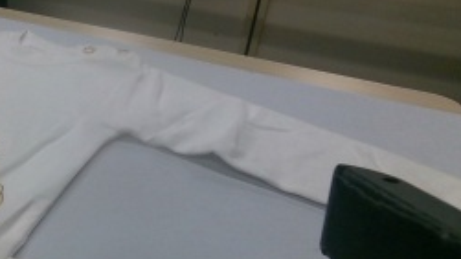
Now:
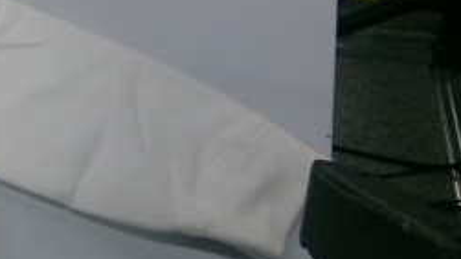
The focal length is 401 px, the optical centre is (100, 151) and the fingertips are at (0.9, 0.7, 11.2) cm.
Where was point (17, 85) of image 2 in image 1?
[285, 148]
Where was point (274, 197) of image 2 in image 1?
out of view
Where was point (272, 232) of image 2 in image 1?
out of view
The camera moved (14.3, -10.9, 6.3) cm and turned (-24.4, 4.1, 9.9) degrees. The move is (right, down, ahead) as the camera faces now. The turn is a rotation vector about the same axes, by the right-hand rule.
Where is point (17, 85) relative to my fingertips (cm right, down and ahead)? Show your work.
In image 1: (285, 148)
Lens distortion: small
Corrected for the turn = (285, 148) rotated by (24.4, -4.1, -9.9) degrees = (251, -65)
Shift in x = 251 − 17 = 234 px
Pixels from centre = 251 − 100 = 151 px
Depth = (focal length × move right − pixels from centre × move ahead) / shift = (401 × 14.3 − 151 × 6.3) / 234 = (5734.3 − 951.3) / 234 = 4783 / 234 = 20.4 cm
Right of the camera = (x − centre x) × depth / focal length = (17 − 100) × 20.4 / 401 = -4.2 cm
Down from the camera = (y − centre y) × depth / focal length = (85 − 151) × 20.4 / 401 = -3.4 cm
From the fingertips = (right, down, depth) − fingertips = (-4.2, -3.4, 20.4) − (0.9, 0.7, 11.2) = (-5.1, -4.1, 9.2) cm
Between the fingers? no
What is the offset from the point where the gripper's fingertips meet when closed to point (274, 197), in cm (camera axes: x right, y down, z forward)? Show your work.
In image 1: out of view, so can't triangulate
Depth ≈ 16.4 cm
Right of the camera = (x − centre x) × depth / focal length = (274 − 100) × 16.4 / 401 = 7.1 cm
Down from the camera = (y − centre y) × depth / focal length = (197 − 151) × 16.4 / 401 = 1.9 cm
From the fingertips = (right, down, depth) − fingertips = (7.1, 1.9, 16.4) − (0.9, 0.7, 11.2) = (6.2, 1.2, 5.2) cm
Between the fingers? no
